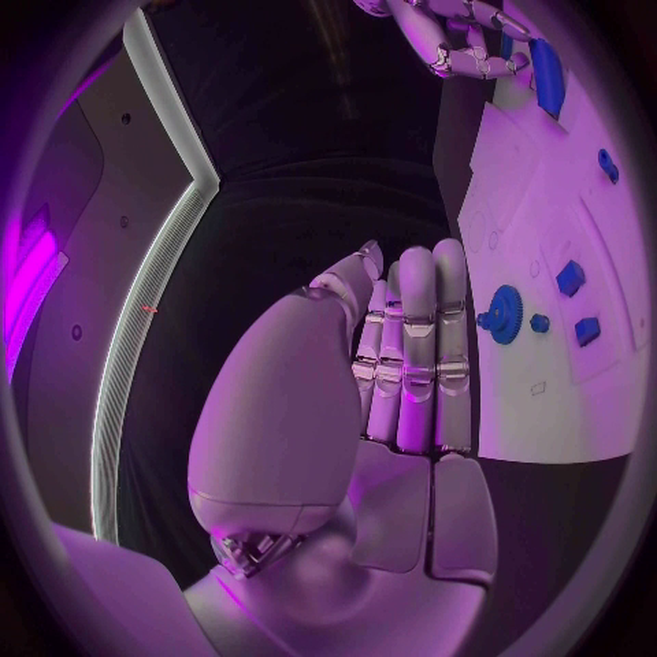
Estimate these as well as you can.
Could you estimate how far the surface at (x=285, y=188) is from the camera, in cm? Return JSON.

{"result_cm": 100.6}

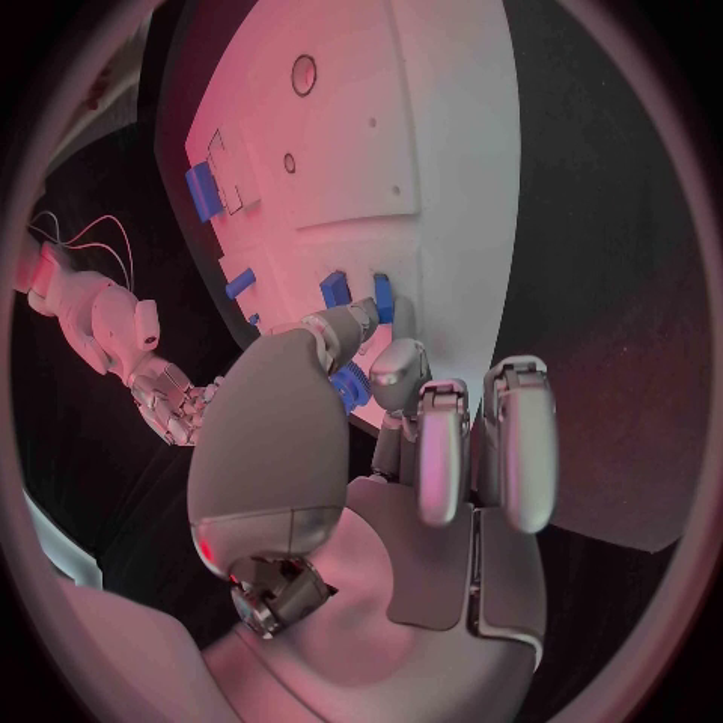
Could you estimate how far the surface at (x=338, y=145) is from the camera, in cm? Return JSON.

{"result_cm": 9.2}

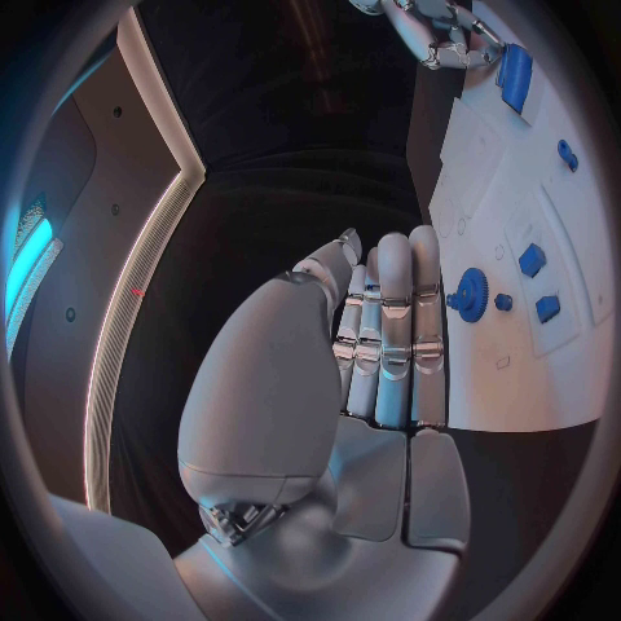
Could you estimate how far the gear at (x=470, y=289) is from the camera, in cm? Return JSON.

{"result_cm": 17.7}

